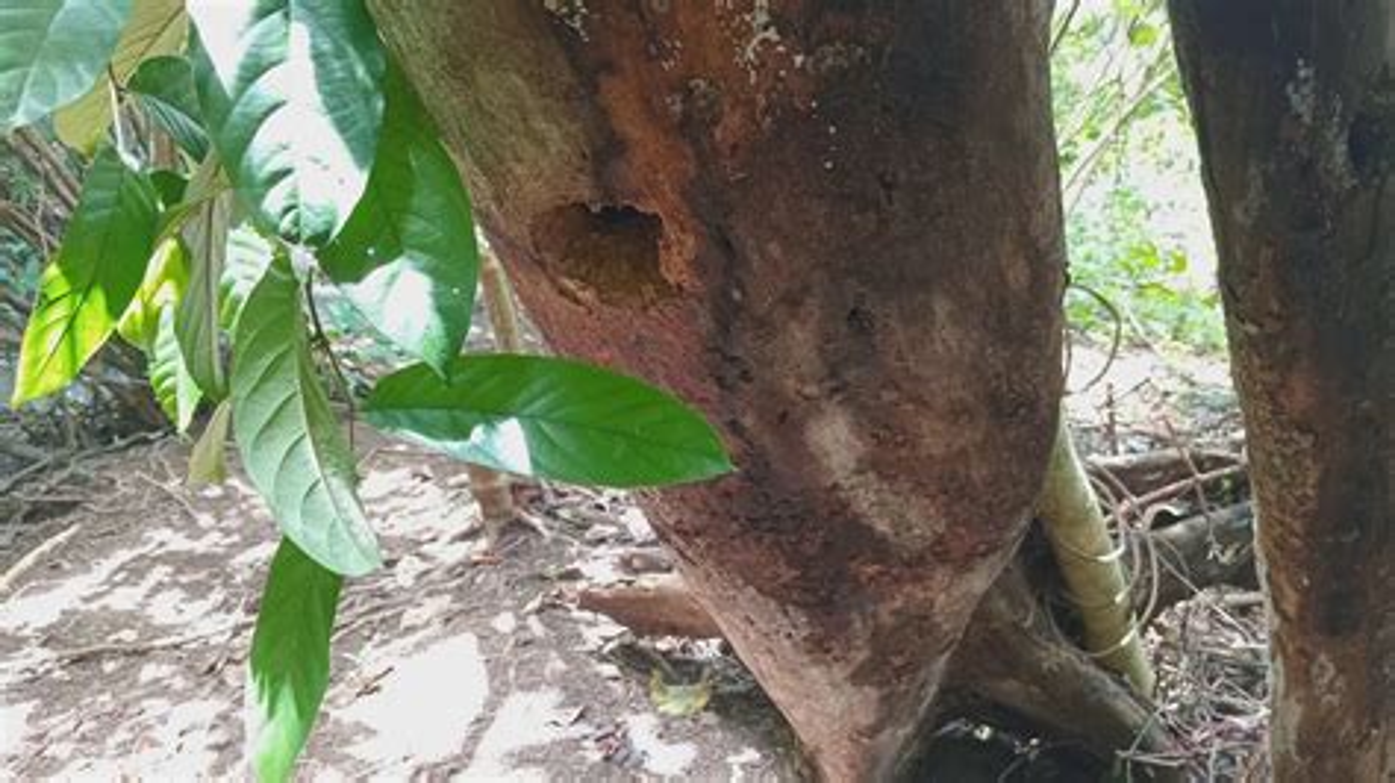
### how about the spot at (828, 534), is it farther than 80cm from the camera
yes

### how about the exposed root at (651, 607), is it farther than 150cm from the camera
yes

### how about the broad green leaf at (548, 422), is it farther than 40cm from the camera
yes

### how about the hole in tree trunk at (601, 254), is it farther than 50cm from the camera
yes

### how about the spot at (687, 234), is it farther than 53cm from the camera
yes

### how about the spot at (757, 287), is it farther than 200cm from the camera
no

